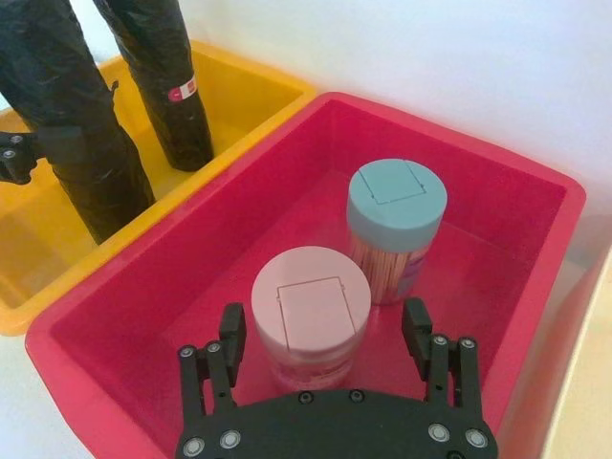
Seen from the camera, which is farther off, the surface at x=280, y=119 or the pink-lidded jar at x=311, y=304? the surface at x=280, y=119
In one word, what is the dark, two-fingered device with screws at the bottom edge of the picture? Gripper
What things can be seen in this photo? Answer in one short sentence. Two lidded containers in a red bin, two black-wrapped objects in a yellow bin, and a dark gripper.
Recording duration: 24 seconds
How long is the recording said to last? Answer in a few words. 24 seconds
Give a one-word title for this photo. Containers
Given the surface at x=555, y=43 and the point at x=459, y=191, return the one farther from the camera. the point at x=459, y=191
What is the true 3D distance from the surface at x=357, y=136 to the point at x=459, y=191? ~8.1 centimetres
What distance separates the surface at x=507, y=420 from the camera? ~19.5 centimetres
